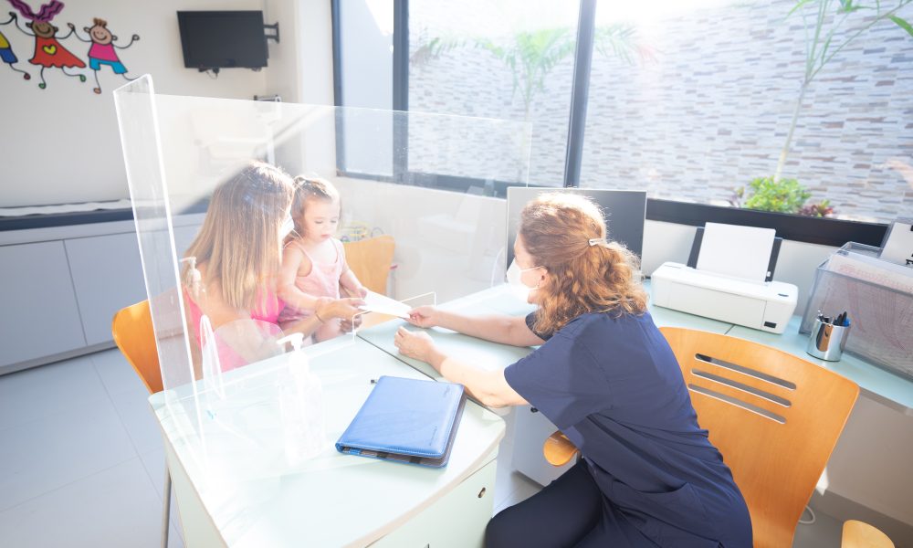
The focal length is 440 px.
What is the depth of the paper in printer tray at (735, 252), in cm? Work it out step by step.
Edge pixels: (700, 243), (770, 257)
Physical size: about 28.1 cm
Apparent size = sqrt((770 - 700)^2 + (257 - 243)^2) = 71 px
Distance = focal length * physical size / apparent size = 440 * 28.1 / 71 = 174.1 cm
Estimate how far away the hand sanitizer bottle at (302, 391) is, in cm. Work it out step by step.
Edge pixels: (293, 334), (306, 462)
Physical size: about 29.3 cm
Apparent size = sqrt((306 - 293)^2 + (462 - 334)^2) = 129 px
Distance = focal length * physical size / apparent size = 440 * 29.3 / 129 = 99.9 cm
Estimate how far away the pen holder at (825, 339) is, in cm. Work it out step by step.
Edge pixels: (832, 322), (822, 360)
Physical size: about 12.5 cm
Apparent size = sqrt((832 - 822)^2 + (360 - 322)^2) = 39 px
Distance = focal length * physical size / apparent size = 440 * 12.5 / 39 = 141.0 cm
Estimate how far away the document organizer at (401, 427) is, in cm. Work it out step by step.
Edge pixels: (336, 447), (464, 390)
Physical size: about 30.3 cm
Apparent size = sqrt((464 - 336)^2 + (447 - 390)^2) = 140 px
Distance = focal length * physical size / apparent size = 440 * 30.3 / 140 = 95.2 cm
